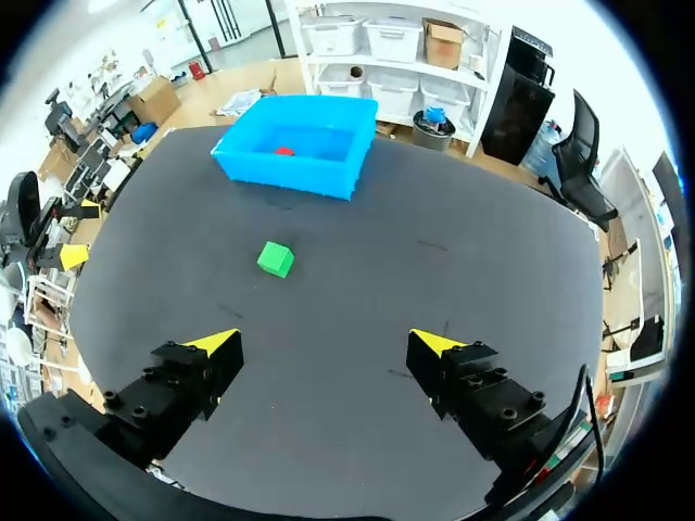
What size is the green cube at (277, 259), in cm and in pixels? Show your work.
Actual span ≈ 3.9 cm
Endpoints: (261, 252), (291, 265)
Span in pixels = √((291 - 261)² + (265 - 252)²) = 33 px
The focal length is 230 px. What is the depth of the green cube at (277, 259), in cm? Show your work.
Distance = focal length × actual span / span in pixels = 230 × 3.9 / 33 = 27.2 cm
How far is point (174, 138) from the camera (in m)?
0.469
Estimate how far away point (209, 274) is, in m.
0.289
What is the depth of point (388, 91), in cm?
108.8
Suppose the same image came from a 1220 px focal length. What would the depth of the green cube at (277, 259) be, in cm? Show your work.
Distance = focal length × actual span / span in pixels = 1220 × 3.9 / 33 = 144.2 cm
